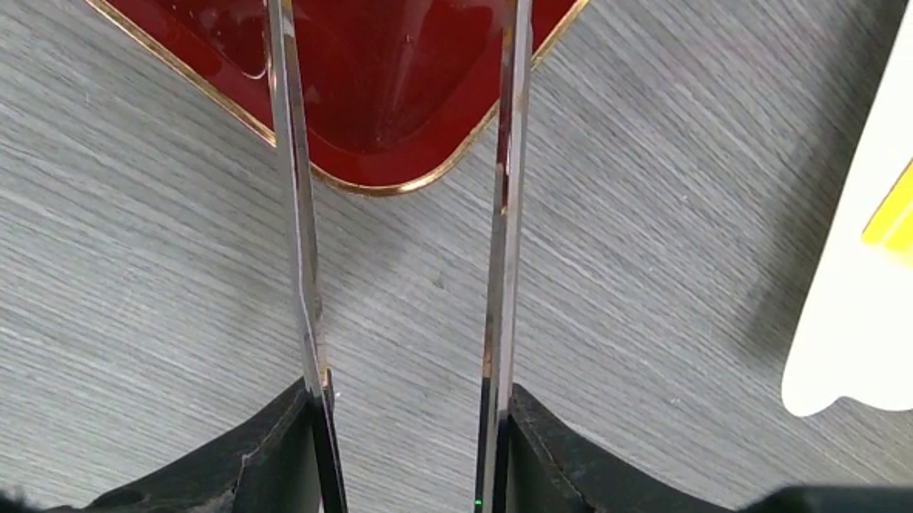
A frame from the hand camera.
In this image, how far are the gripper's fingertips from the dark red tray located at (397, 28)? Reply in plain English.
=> It's 3.9 inches.
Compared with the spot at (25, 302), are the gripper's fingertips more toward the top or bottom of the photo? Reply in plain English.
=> The gripper's fingertips are nearer the bottom of the photo than the spot at (25, 302).
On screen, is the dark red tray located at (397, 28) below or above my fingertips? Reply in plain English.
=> The dark red tray located at (397, 28) appears above the fingertips in the shot.
